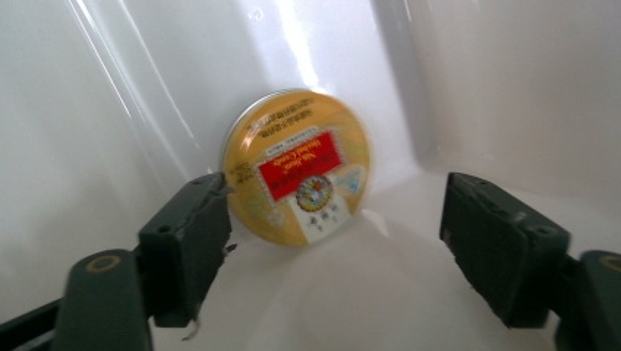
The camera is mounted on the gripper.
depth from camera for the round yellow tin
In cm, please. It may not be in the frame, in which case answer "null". 16.3 centimeters
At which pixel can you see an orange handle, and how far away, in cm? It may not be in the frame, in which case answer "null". null
